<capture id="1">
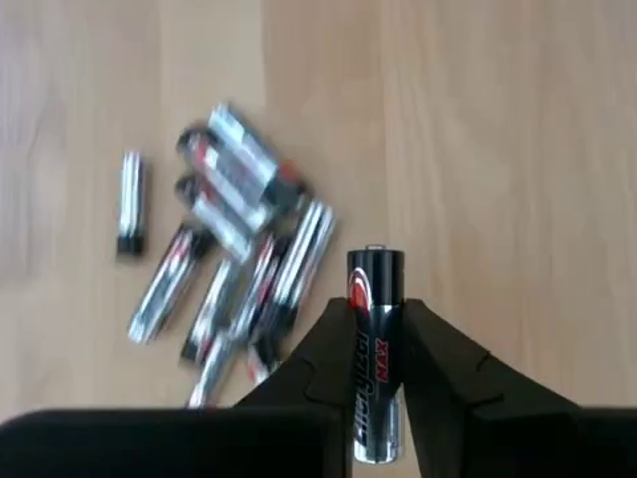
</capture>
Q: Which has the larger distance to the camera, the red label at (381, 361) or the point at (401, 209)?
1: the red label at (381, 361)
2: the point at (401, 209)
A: 2
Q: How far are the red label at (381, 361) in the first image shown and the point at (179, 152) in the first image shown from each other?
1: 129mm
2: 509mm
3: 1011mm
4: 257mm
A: 1
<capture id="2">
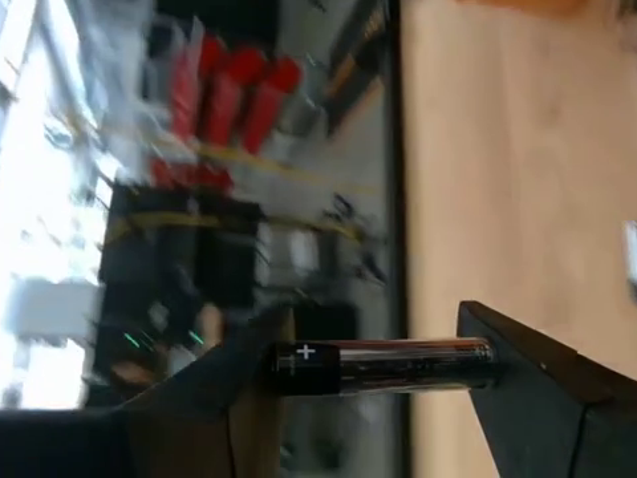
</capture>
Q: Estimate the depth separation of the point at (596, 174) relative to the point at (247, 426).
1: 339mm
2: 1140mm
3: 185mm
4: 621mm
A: 3
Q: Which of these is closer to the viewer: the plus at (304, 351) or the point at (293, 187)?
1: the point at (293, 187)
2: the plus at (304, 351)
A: 2
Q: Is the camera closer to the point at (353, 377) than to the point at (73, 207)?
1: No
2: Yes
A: 2
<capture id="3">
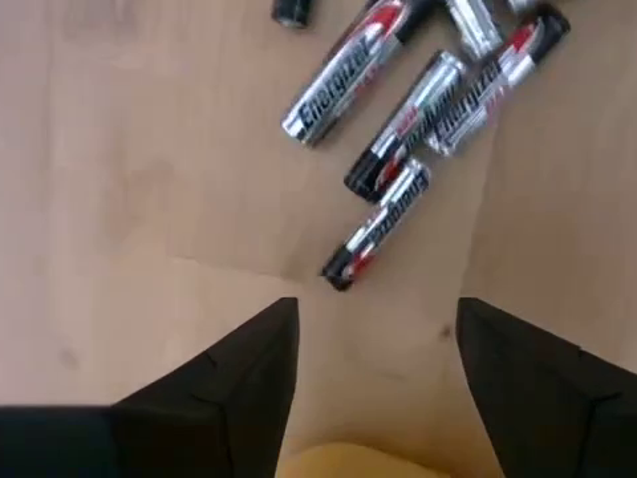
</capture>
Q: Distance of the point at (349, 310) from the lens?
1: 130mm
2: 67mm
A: 1
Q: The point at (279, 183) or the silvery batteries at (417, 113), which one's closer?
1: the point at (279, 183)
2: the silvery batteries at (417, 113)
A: 2
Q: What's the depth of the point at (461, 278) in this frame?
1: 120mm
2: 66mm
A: 1
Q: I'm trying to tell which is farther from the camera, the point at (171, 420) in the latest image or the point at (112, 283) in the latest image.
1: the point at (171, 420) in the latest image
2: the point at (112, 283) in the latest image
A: 2
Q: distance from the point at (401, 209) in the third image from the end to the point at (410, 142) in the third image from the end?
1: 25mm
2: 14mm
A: 1
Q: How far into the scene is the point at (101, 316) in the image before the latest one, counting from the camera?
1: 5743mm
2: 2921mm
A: 2
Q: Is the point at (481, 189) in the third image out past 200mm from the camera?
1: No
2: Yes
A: 1
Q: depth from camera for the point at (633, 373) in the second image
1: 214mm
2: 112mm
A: 1
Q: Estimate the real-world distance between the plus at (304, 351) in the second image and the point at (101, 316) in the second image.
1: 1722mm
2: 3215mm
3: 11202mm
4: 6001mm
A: 2
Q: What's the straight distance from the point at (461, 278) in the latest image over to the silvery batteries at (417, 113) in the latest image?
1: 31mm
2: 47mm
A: 2
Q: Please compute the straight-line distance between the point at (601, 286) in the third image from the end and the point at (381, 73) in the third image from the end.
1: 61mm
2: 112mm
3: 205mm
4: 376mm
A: 2
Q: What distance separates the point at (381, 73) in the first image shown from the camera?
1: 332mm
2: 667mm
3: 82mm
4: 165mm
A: 4
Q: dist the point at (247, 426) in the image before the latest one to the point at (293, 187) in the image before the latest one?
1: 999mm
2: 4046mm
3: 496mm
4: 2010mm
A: 2
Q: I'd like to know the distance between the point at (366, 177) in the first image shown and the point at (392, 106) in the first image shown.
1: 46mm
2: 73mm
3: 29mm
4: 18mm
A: 3
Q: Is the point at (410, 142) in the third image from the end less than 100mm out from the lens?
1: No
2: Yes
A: 1
